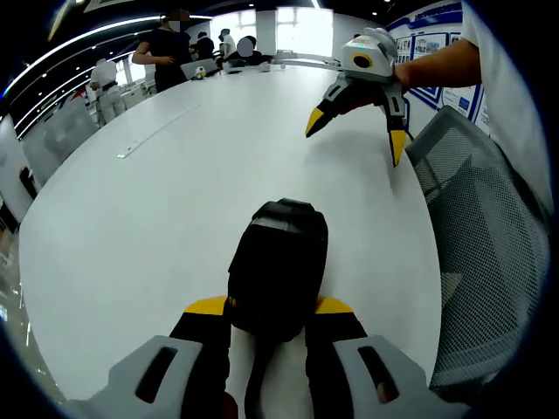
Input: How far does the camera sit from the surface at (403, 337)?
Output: 109 millimetres, roughly.
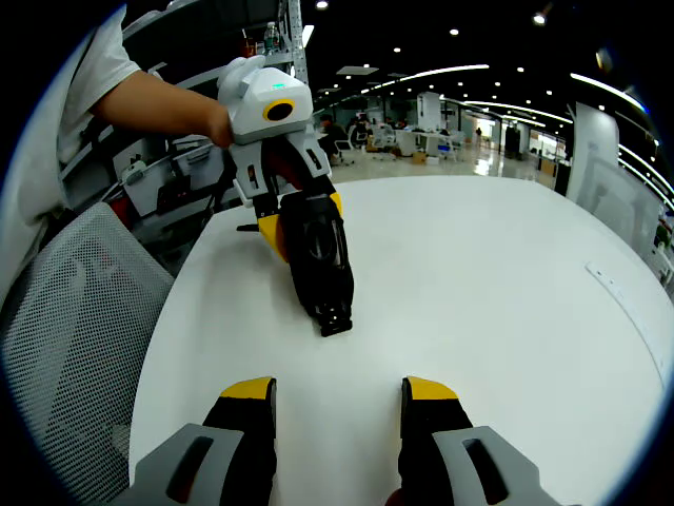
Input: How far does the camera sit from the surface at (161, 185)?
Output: 915 millimetres, roughly.
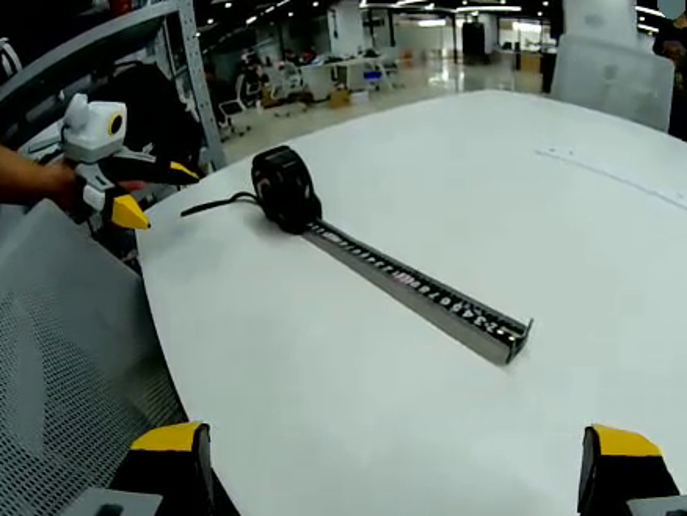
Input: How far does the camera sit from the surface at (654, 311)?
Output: 162 millimetres, roughly.
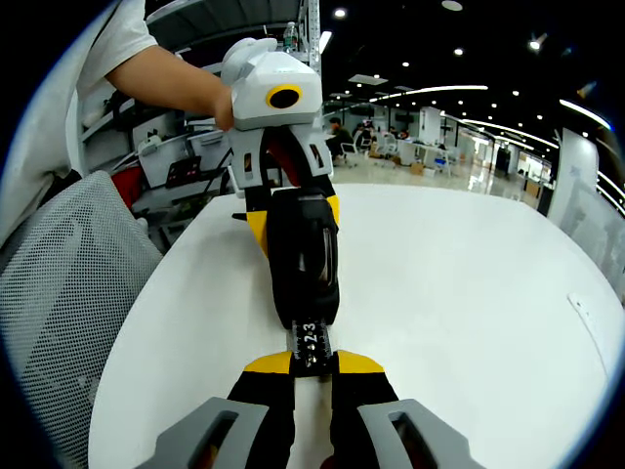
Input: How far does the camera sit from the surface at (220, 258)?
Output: 240 millimetres, roughly.
